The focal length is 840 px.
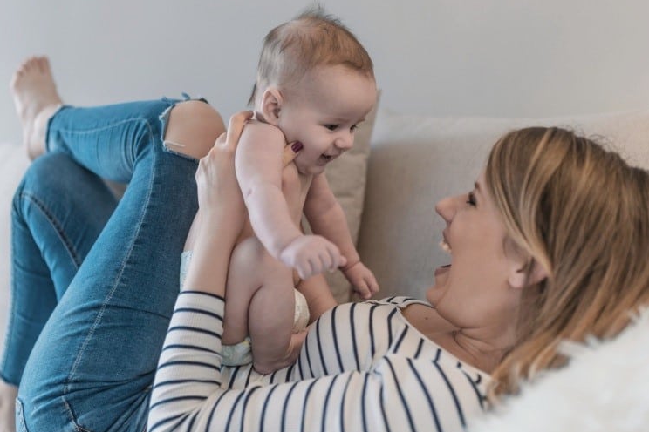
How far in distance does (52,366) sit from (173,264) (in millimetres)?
234

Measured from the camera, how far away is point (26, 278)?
64.4 inches

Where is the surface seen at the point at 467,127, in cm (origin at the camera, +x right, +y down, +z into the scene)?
(26, -16, 155)

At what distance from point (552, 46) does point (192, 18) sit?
3.07 ft

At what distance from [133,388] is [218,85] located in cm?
112

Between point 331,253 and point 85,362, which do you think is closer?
point 331,253

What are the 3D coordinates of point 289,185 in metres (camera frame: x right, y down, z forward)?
(-0.05, -0.04, 1.23)

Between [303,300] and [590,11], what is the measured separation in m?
0.99

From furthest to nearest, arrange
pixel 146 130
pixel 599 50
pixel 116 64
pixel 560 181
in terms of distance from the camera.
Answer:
pixel 116 64 > pixel 599 50 > pixel 146 130 > pixel 560 181

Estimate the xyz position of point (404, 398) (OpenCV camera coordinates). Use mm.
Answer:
(85, 195, 903)

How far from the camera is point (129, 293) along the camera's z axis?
1244mm

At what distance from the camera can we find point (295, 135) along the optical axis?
47.6 inches

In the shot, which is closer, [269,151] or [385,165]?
[269,151]

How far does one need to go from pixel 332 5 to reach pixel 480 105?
436mm

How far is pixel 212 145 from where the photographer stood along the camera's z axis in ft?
4.73

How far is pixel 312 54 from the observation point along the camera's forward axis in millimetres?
1191

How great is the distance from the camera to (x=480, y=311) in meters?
1.03

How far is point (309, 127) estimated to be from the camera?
1.20m

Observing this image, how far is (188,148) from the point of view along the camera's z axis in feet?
4.61

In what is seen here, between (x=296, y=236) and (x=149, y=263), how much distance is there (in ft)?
1.13

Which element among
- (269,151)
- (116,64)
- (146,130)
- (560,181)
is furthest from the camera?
(116,64)

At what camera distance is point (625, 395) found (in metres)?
0.79

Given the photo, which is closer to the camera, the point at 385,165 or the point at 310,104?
the point at 310,104
